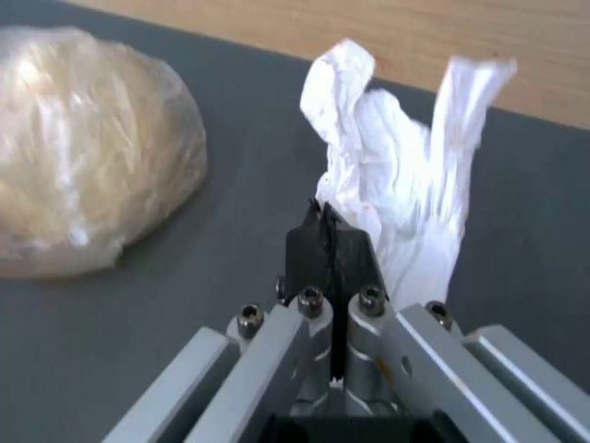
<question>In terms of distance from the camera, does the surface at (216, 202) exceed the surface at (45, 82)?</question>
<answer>yep</answer>
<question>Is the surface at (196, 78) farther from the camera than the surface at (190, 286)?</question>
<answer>yep</answer>
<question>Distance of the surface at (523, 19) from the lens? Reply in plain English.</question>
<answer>The photo places the surface at (523, 19) at a depth of 23.8 centimeters.</answer>
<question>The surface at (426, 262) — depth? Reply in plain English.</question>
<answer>The scene depth at the surface at (426, 262) is 13.8 centimeters.</answer>
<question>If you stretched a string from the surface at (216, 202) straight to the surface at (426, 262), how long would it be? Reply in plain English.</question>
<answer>The real-world distance between the surface at (216, 202) and the surface at (426, 262) is approximately 10.7 centimeters.</answer>
